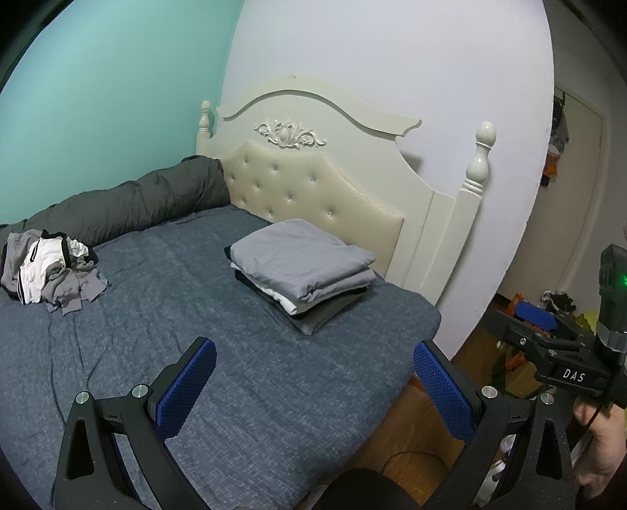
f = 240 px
[request] Which of the bed near (248, 372) and the headboard near (325, 192) is at the front, depth-wise? Answer in a sentence.
[reply] In the comparison between the bed near (248, 372) and the headboard near (325, 192), the closer to the camera is the bed.
[request] When you look at this photo, can you tell me which of the two, the spot at pixel (185, 372) or the rolled grey duvet near (129, 200), is positioned farther away from the camera that took it? Answer in a sentence.
[reply] Comparing how far the spot at pixel (185, 372) and the rolled grey duvet near (129, 200) are from the camera, the farther is the rolled grey duvet near (129, 200).
[request] Estimate the distance from the camera to the spot at pixel (148, 124). Answer in a sentence.
[reply] Seen from the camera, the spot at pixel (148, 124) lies at a depth of 35.7 inches.
[request] Distance of the rolled grey duvet near (129, 200) relative to the bed near (248, 372)? Answer in a sentence.
[reply] A string stretched from the bed near (248, 372) to the rolled grey duvet near (129, 200) would measure 36.1 inches.
[request] Tell me how much more distant the spot at pixel (262, 95) is than the spot at pixel (269, 284). Answer in a sentence.
[reply] The spot at pixel (262, 95) sits deeper in the scene than the spot at pixel (269, 284), by 11.2 inches.
[request] What's the length of the vector from the spot at pixel (318, 288) to the spot at pixel (262, 95)? Answer in a sentence.
[reply] The direct distance between the spot at pixel (318, 288) and the spot at pixel (262, 95) works out to 34.3 inches.
[request] farther from camera: the spot at pixel (318, 288) or the spot at pixel (488, 221)? Answer in a sentence.
[reply] Of the spot at pixel (318, 288) and the spot at pixel (488, 221), the more distant from the viewpoint is the spot at pixel (488, 221).
[request] If I drew a straight line from the spot at pixel (148, 124) to the headboard near (325, 192), how long would it be? Answer in a sentence.
[reply] Taking depth into account, the spot at pixel (148, 124) and the headboard near (325, 192) are 42.0 inches apart.
